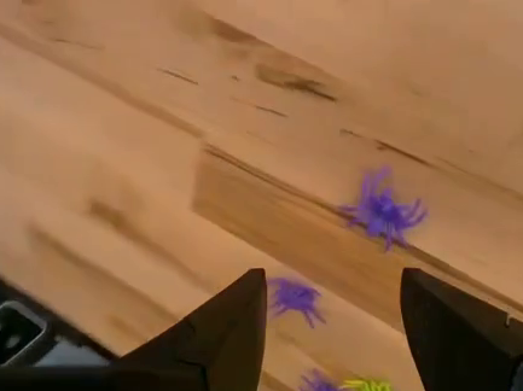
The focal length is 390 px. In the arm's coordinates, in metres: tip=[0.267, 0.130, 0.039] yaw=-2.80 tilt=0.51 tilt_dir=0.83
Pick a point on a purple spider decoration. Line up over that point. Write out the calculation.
Purple spider decoration: at (387, 217)
Where the gripper would land: (389, 202)
Error right in the picture ≈ 0.000 m
Error up in the picture ≈ -0.006 m
Picture right, in the arm's axes = (cos(yaw), sin(yaw)) = (cos(-2.80), sin(-2.80)) = (-0.942, -0.335)
Picture up, in the arm's axes = (-sin(yaw), cos(yaw)) = (0.335, -0.942)
Move = error right × picture right + error up × picture up = 0.000 × (-0.942, -0.335) + (-0.006) × (0.335, -0.942) = (-0.002, 0.006) m
Target = tip + move = (0.267, 0.130) + (-0.002, 0.006) = (0.265, 0.136) m
Length of the move = √((-0.002)² + 0.006²) = 0.006 m
Lined up to begin with (within 0.02 m)? 0.006 < 0.02, so yes
